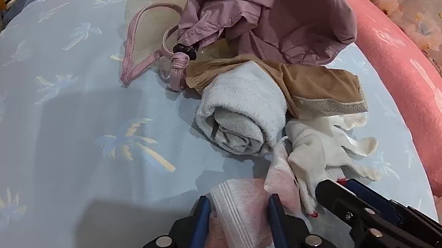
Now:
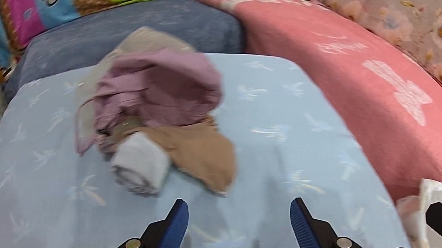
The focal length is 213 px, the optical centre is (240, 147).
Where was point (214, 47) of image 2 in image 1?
hidden
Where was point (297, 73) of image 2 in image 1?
[359, 52]
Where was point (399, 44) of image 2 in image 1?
[426, 51]
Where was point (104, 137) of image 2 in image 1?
[184, 59]
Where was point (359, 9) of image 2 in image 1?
[395, 6]
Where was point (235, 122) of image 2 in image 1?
hidden
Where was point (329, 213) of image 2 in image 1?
[403, 199]
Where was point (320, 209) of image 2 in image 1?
[398, 194]
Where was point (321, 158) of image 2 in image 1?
[393, 143]
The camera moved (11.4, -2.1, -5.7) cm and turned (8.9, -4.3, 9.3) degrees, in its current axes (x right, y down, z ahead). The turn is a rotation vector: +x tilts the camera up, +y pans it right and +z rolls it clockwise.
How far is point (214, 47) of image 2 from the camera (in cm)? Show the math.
In image 1: hidden, so can't triangulate
Estimated depth ≈ 60.6 cm
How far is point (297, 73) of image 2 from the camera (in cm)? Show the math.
In image 1: (359, 52)
Lens distortion: too large to triangulate
Estimated depth ≈ 41.4 cm
